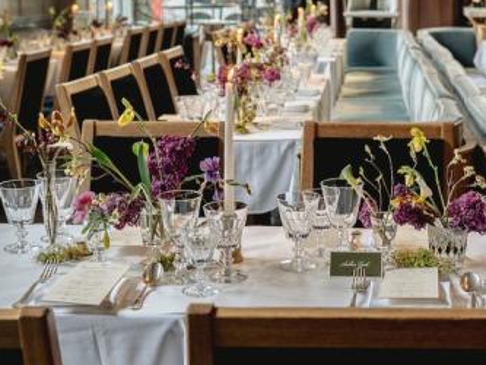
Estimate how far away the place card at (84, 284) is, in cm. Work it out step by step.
Endpoints: (39, 299), (130, 266)
Physical span ≈ 19.7 cm
Span in pixels = sqrt((130 - 39)^2 + (299 - 266)^2) = 97 px
Focal length ≈ 980 px
Distance from the camera = focal length * physical span / span in pixels = 980 * 19.7 / 97 = 199.0 cm
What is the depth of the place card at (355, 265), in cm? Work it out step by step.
Endpoints: (328, 263), (382, 264)
Physical span ≈ 11.8 cm
Span in pixels = sqrt((382 - 328)^2 + (264 - 263)^2) = 54 px
Distance from the camera = focal length * physical span / span in pixels = 980 * 11.8 / 54 = 214.1 cm
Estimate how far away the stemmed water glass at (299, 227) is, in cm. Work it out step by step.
Endpoints: (299, 191), (298, 272)
Physical span ≈ 18.0 cm
Span in pixels = sqrt((299 - 298)^2 + (272 - 191)^2) = 81 px
Distance from the camera = focal length * physical span / span in pixels = 980 * 18.0 / 81 = 217.8 cm
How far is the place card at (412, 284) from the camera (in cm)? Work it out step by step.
Endpoints: (378, 284), (439, 284)
Physical span ≈ 12.9 cm
Span in pixels = 439 - 378 = 61 px
Distance from the camera = focal length * physical span / span in pixels = 980 * 12.9 / 61 = 207.2 cm
